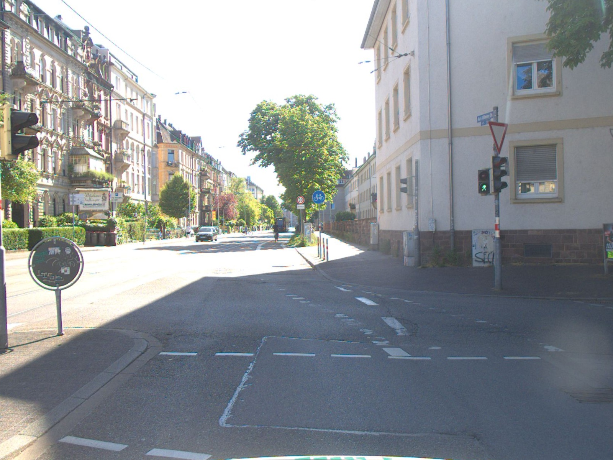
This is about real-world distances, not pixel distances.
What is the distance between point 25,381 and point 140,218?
58796 millimetres

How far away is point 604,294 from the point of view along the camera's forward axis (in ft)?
42.8

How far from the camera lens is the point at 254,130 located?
188ft

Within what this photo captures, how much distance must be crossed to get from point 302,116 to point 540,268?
34.0 meters

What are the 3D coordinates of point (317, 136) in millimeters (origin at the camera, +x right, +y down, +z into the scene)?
(886, -6991, 48565)

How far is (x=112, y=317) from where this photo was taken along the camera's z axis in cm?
1018

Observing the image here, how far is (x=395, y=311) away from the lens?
11.1m

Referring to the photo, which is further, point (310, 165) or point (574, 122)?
point (310, 165)

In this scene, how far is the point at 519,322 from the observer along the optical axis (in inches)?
379

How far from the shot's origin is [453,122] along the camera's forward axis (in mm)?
19329

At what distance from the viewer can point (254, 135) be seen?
56.7 metres

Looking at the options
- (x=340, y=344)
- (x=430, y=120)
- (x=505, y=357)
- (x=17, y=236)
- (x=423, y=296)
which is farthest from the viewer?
(x=17, y=236)

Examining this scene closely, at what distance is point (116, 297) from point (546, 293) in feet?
30.9

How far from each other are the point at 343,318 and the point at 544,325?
3.11 metres

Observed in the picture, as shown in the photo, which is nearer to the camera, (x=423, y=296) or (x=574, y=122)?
(x=423, y=296)

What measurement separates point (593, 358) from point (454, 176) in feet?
41.1

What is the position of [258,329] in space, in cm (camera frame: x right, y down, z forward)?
(-70, 140, 912)

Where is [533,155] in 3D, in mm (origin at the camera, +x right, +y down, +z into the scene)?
(6854, -2150, 18662)

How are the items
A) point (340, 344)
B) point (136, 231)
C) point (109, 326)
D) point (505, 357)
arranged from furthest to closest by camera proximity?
point (136, 231)
point (109, 326)
point (340, 344)
point (505, 357)

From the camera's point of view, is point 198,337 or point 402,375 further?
point 198,337

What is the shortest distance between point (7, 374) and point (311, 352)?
337 centimetres

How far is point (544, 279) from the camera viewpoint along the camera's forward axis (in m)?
15.5

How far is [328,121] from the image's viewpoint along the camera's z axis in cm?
5895
